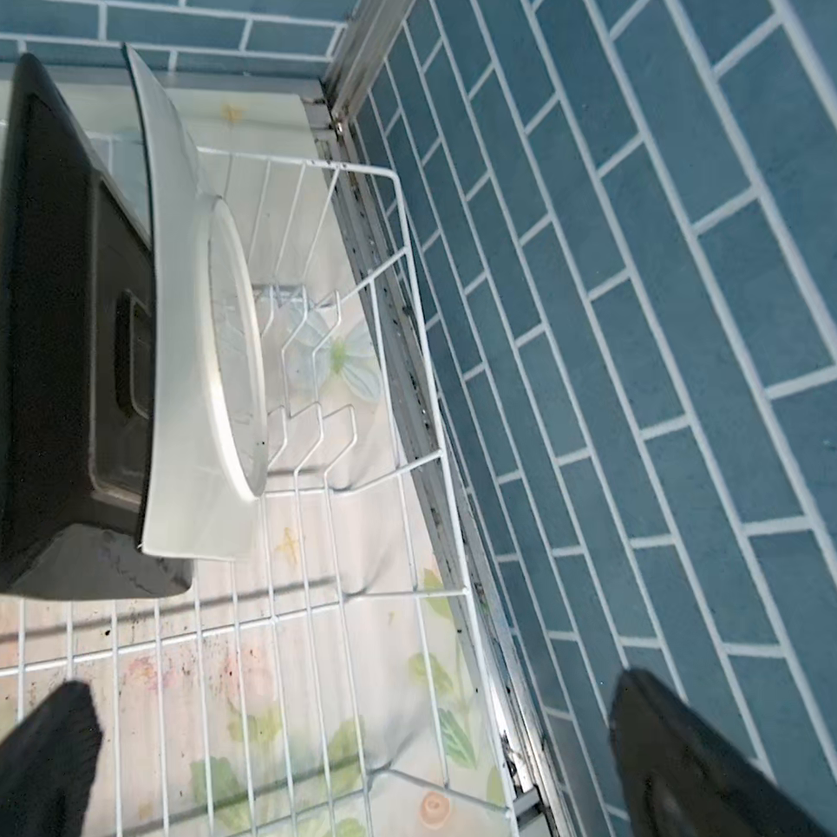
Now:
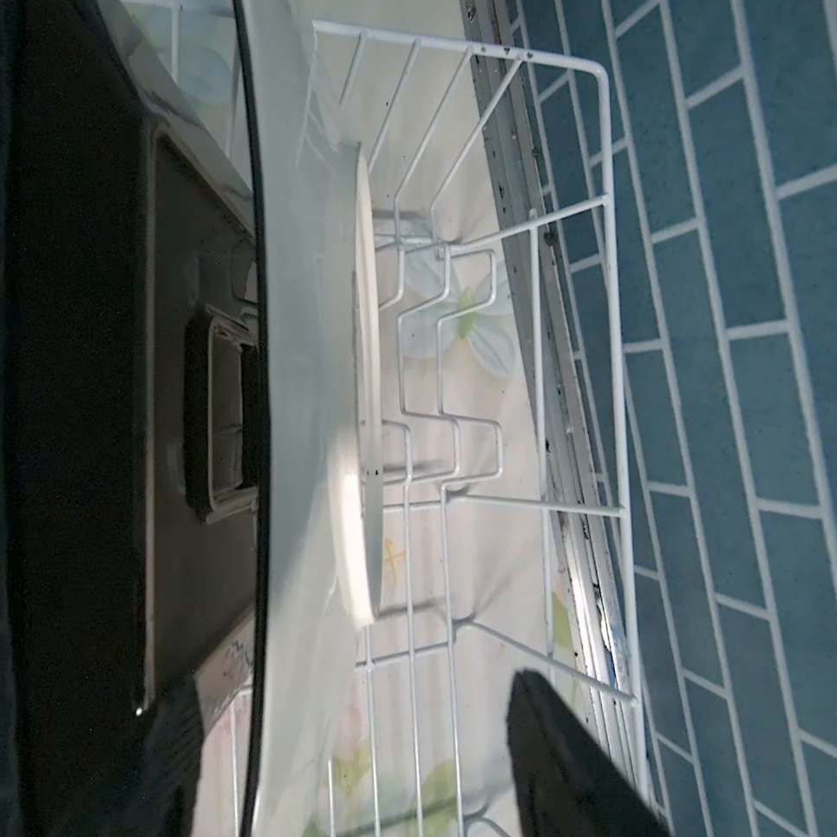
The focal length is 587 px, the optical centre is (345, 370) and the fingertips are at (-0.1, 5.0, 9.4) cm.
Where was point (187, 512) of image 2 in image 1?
[118, 410]
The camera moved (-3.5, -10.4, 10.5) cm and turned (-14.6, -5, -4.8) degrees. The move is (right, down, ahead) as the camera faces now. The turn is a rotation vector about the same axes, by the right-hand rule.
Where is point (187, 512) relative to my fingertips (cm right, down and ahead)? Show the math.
In image 1: (118, 410)
Lens distortion: small
Without the rotation = (118, 410) rotated by (14.6, 5, 4.8) degrees = (175, 243)
Shift in y = 243 - 512 = -269 px
Pixels from centre = 243 - 370 = -127 px
Depth = (focal length * move down - pixels from centre * move ahead) / shift = (587 * (-10.4) - (-127) * 10.5) / (-269) = (-6104.8 - (-1333.5)) / (-269) = -4771.3 / (-269) = 17.7 cm
Right of the camera ~ -4.8 cm
Down from the camera ~ 4.0 cm
From the fingertips = (right, down, depth) - fingertips = (-4.8, 4.0, 17.7) - (-0.1, 5.0, 9.4) = (-4.7, -1.0, 8.3) cm
Between the fingers? no
